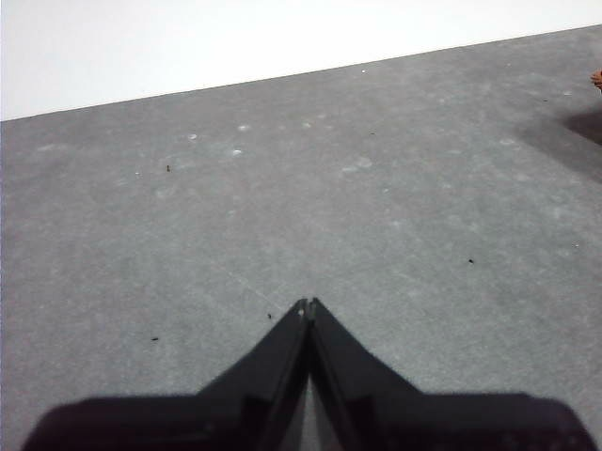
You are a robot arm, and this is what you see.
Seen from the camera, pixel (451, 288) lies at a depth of 28 centimeters.
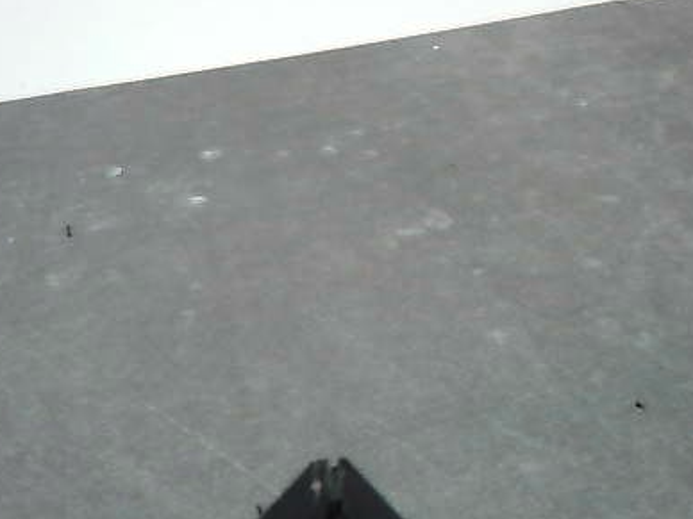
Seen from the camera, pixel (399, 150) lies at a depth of 53 centimeters.
